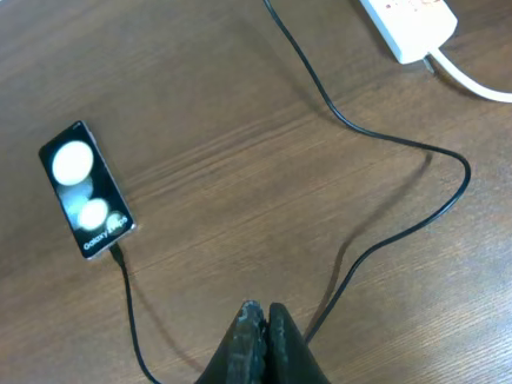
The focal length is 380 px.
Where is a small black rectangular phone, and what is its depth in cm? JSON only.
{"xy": [91, 200], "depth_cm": 44.2}
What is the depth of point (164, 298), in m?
0.395
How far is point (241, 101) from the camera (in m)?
0.439
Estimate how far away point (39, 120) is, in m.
0.503
